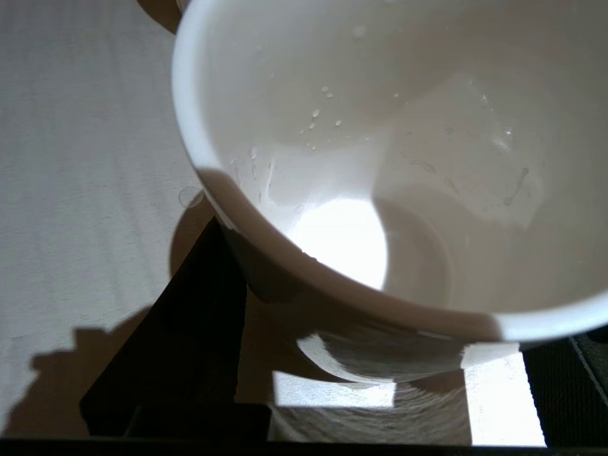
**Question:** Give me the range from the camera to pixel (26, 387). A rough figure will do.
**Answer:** ~135 millimeters

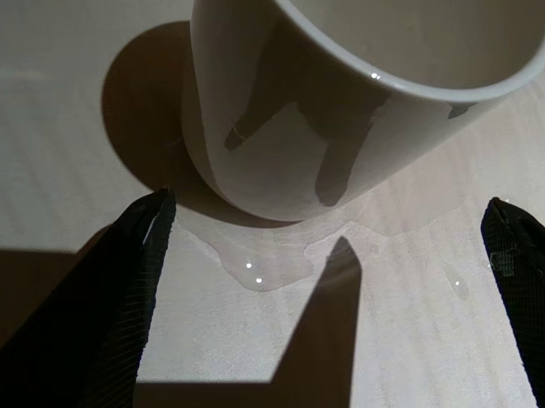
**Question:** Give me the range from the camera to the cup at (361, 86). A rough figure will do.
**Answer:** ~87 millimeters

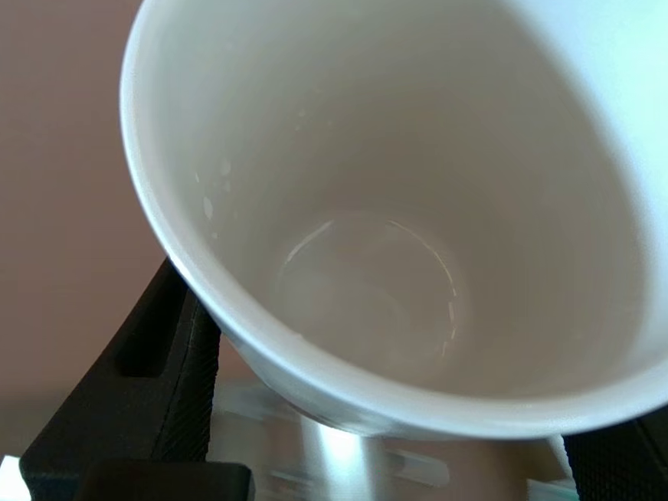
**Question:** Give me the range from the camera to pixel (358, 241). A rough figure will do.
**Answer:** ~153 millimeters

